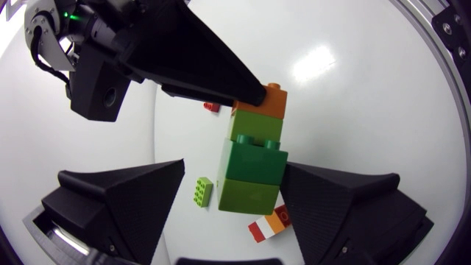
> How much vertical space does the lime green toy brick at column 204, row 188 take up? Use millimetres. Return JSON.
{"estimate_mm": 23}
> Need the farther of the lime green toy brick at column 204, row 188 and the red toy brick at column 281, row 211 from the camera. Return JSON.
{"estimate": "lime green toy brick"}
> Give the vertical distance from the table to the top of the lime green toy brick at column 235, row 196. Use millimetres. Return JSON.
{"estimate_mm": 150}
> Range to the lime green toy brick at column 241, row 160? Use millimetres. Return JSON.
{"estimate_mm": 84}
